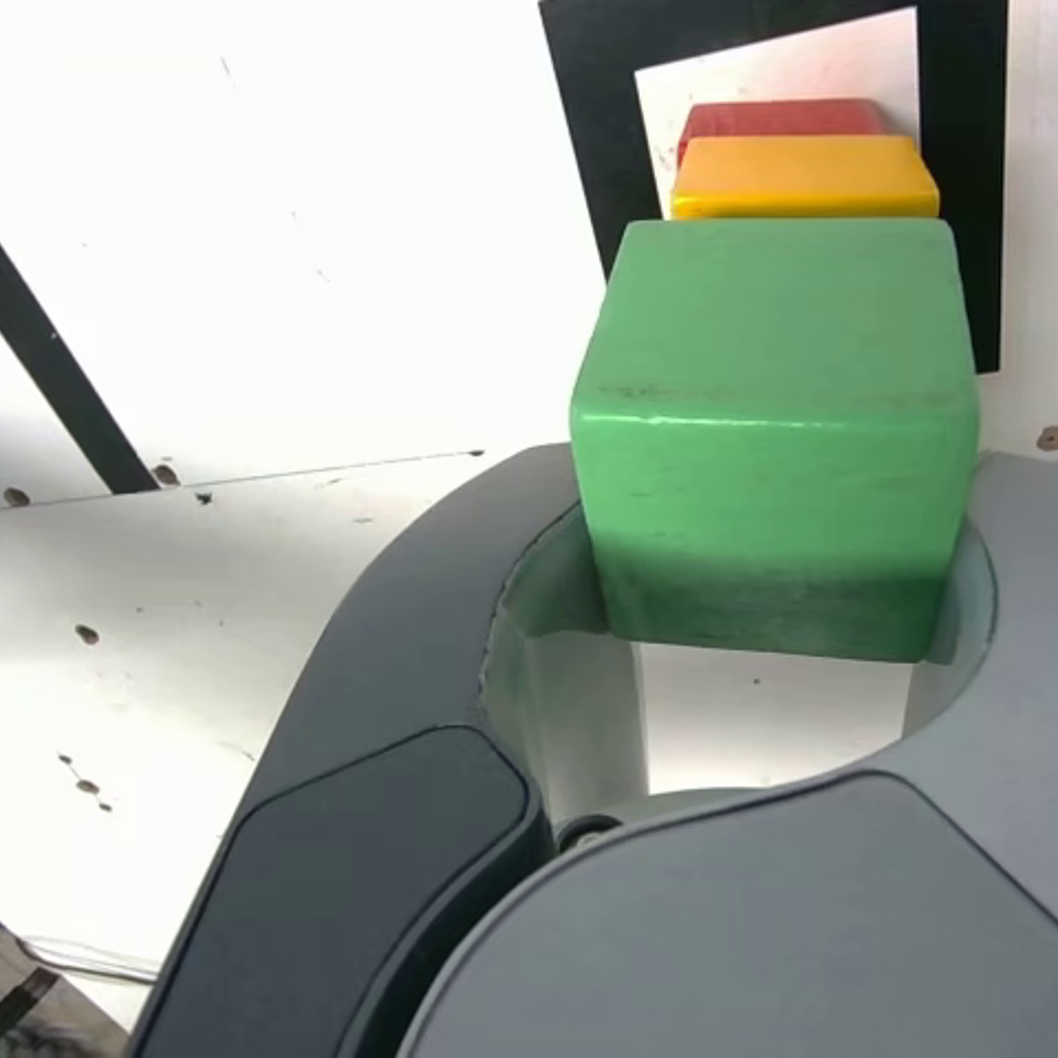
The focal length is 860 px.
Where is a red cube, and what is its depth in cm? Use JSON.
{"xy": [783, 120], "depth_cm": 17.7}
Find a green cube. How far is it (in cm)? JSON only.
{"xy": [774, 419], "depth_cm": 8.5}
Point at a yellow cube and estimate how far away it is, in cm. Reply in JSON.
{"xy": [801, 177], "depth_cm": 13.7}
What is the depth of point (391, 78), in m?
0.203
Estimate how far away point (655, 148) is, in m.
0.204
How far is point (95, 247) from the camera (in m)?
0.240
